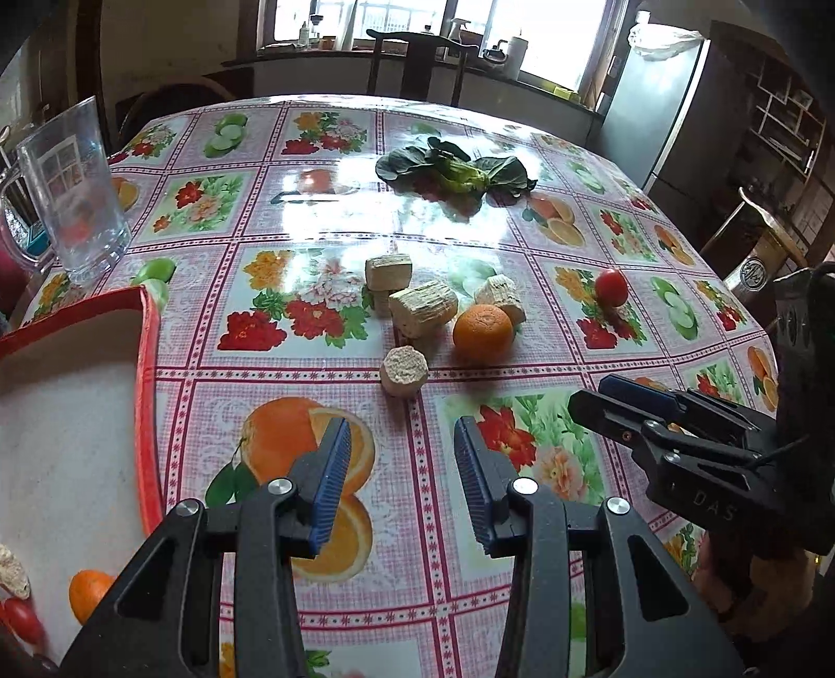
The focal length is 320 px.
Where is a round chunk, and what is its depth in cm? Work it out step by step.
Location: (405, 364)
Edge pixels: (386, 392), (419, 352)
Size in the image = √((419 - 386)² + (392 - 352)²) = 52 px
Real size ≈ 2.6 cm
Depth = focal length · real size / size in the image = 320 · 2.6 / 52 = 16.0 cm
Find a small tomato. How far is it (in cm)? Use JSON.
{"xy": [612, 287], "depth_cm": 23.1}
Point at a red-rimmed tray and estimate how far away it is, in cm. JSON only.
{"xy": [147, 397], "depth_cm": 12.0}
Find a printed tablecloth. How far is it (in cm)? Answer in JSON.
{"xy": [313, 219], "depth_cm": 24.5}
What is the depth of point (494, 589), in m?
0.112
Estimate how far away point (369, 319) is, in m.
0.194
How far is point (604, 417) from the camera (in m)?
0.129
